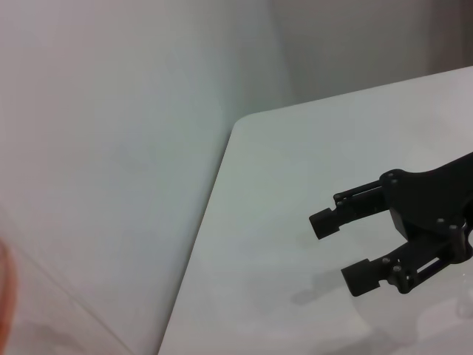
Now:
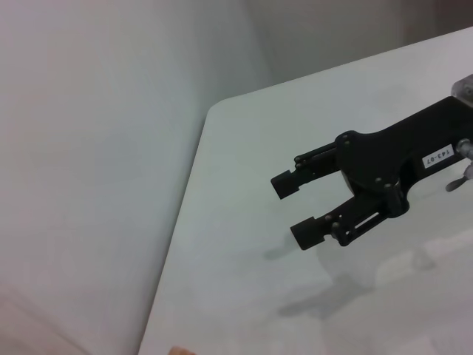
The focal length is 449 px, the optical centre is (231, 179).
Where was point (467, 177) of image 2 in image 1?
out of view
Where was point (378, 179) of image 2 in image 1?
[441, 220]
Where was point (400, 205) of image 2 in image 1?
[464, 249]
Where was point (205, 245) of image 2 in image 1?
[234, 275]
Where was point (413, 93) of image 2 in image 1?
[454, 124]
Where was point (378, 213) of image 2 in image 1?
[438, 258]
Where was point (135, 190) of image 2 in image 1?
[162, 213]
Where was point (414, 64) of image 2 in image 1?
[453, 94]
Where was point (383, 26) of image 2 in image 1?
[409, 52]
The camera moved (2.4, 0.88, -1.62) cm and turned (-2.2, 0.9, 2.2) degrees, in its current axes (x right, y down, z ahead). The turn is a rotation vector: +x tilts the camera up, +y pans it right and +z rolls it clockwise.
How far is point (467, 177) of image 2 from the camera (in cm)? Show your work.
Same point in image 1: out of view, so can't triangulate
Depth ≈ 26.1 cm
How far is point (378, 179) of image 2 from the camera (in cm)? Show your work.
Same point in image 1: (441, 220)
Lens distortion: small
With the camera's turn undone = (441, 220) rotated by (2.2, -0.9, -2.2) degrees = (433, 195)
Shift in x = 433 - 378 = 55 px
Pixels from centre = 433 - 231 = 202 px
Depth = (focal length × move right - pixels from centre × move ahead) / shift = (449 × 2.4 - 202 × (-1.62)) / 55 = (1077.6 - (-327.24)) / 55 = 1404.84 / 55 = 25.5 cm
